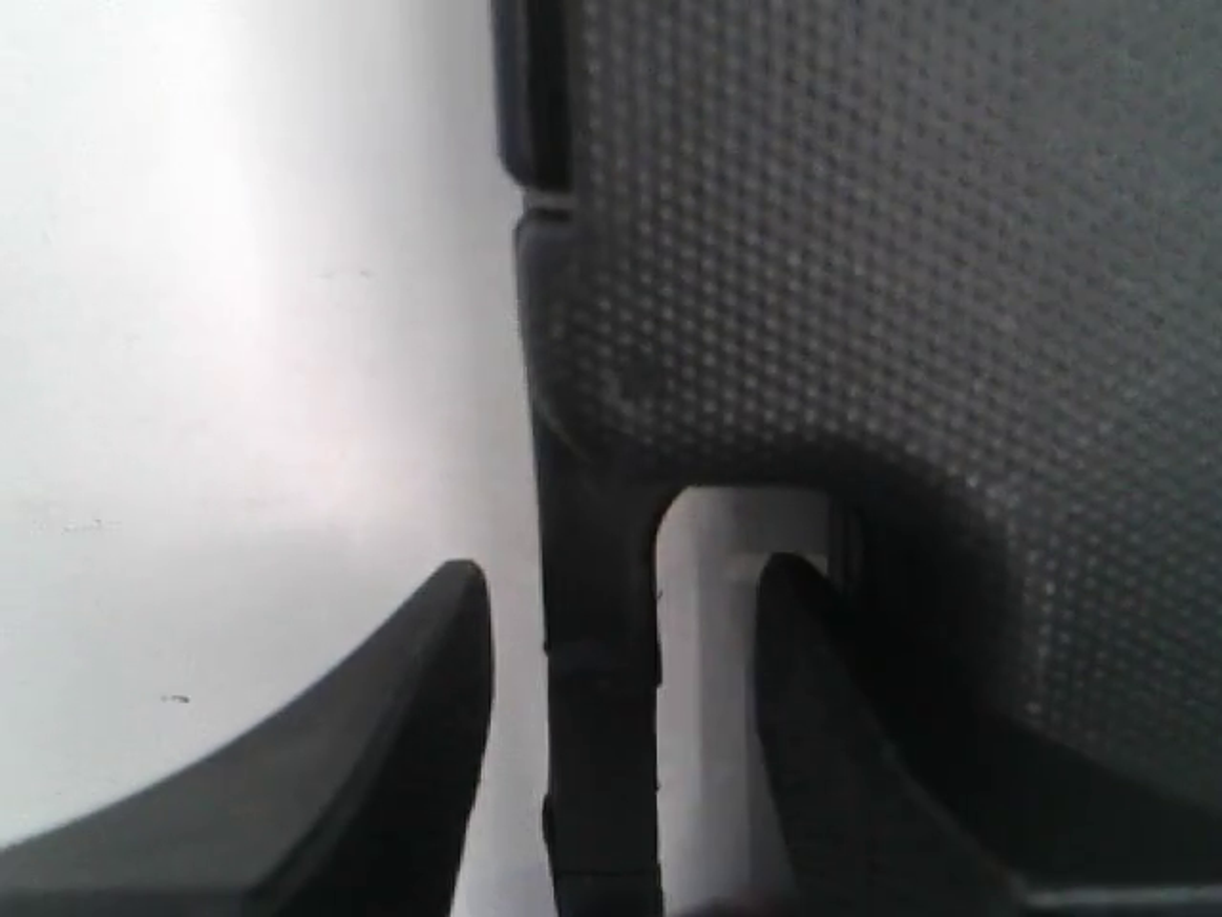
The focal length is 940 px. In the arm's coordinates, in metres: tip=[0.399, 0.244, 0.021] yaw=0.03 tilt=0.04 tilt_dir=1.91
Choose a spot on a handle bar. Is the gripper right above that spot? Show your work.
Handle bar: pixel (596, 633)
Where the gripper would land: (620, 677)
Error right in the image ≈ -0.004 m
Error up in the image ≈ 0.007 m
Image right, in the arm's axes = (cos(yaw), sin(yaw)) = (cos(0.03), sin(0.03)) = (1.000, 0.030)
Image up, in the arm's axes = (-sin(yaw), cos(yaw)) = (-0.030, 1.000)
Move = error right × image right + error up × image up = -0.004 × (1.000, 0.030) + 0.007 × (-0.030, 1.000) = (-0.004, 0.007) m
Goal = tip + move = (0.399, 0.244) + (-0.004, 0.007) = (0.395, 0.251) m
Length of the move = √((-0.004)² + 0.007²) = 0.008 m
Lined up (within 0.02 m)? 0.008 < 0.02, so yes
